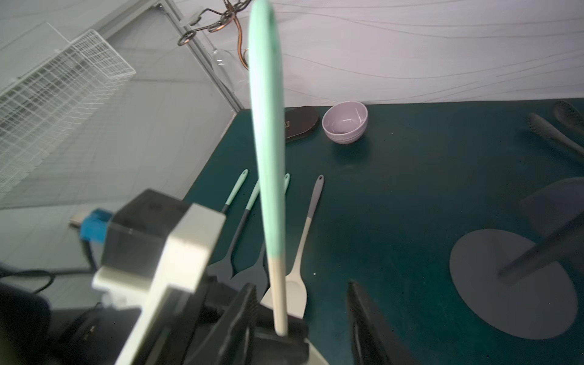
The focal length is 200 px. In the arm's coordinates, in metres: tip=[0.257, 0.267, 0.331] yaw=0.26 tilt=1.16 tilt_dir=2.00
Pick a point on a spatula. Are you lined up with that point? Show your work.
Spatula: pixel (297, 295)
Where the gripper would land if lowered vertically: (371, 334)
Error right in the picture ≈ -0.122 m
Error up in the picture ≈ 0.057 m
Picture right, in the arm's axes = (cos(yaw), sin(yaw)) = (cos(0.26), sin(0.26)) = (0.966, 0.257)
Picture up, in the arm's axes = (-sin(yaw), cos(yaw)) = (-0.257, 0.966)
Move = error right * picture right + error up * picture up = -0.122 * (0.966, 0.257) + 0.057 * (-0.257, 0.966) = (-0.133, 0.024) m
New position = tip + move = (0.257, 0.267) + (-0.133, 0.024) = (0.124, 0.291) m
Distance to move = sqrt((-0.133)^2 + 0.024^2) = 0.135 m
Lined up (within 0.02 m)? 0.135 >= 0.02, so no
